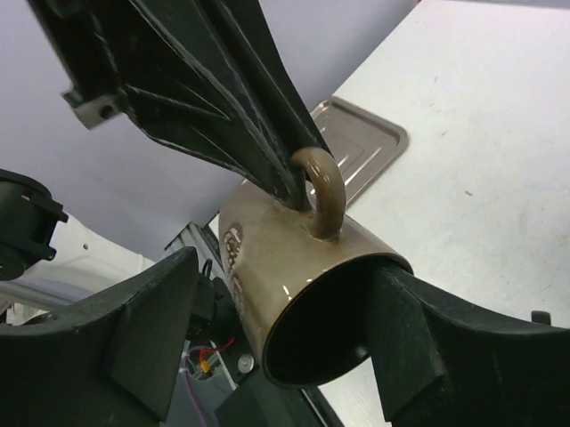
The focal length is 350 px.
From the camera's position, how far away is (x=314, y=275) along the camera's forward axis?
109 millimetres

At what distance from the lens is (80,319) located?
0.072 meters

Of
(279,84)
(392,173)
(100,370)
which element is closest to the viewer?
(100,370)

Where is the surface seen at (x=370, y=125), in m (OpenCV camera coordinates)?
(0.165, -0.164, 0.666)

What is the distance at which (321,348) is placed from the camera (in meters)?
0.147

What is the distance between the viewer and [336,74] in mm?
807

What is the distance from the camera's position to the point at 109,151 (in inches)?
25.22

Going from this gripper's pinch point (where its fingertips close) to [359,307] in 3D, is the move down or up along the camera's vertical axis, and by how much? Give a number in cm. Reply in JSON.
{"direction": "down", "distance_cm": 2.1}

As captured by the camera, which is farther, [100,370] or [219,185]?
[219,185]

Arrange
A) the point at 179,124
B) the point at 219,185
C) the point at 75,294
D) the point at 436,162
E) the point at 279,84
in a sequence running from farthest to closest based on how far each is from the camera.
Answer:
the point at 219,185 > the point at 75,294 > the point at 436,162 > the point at 179,124 > the point at 279,84

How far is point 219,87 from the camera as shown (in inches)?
4.29

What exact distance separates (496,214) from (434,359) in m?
0.463

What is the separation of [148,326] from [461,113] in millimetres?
610

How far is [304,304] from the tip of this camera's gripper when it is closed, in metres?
0.025

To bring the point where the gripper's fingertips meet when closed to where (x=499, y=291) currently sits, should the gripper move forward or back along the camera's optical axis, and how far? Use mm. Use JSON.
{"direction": "forward", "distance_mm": 269}

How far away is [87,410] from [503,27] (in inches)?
30.74

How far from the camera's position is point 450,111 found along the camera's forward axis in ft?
1.917

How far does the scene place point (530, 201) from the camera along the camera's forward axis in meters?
0.449

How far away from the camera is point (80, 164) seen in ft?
2.052

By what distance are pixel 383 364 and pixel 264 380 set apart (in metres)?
0.459

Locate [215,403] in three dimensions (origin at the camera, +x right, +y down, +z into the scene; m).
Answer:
(-0.108, 0.303, 0.550)

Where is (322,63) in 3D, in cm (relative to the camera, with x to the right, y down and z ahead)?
(8.8, -33.0, 77.5)

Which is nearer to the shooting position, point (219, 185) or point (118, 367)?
point (118, 367)

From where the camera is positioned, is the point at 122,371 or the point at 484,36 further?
the point at 484,36

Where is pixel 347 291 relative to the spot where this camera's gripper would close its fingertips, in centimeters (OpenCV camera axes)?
(3.0, 1.4, -0.2)

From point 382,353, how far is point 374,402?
1.243 feet

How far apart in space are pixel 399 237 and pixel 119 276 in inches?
15.31
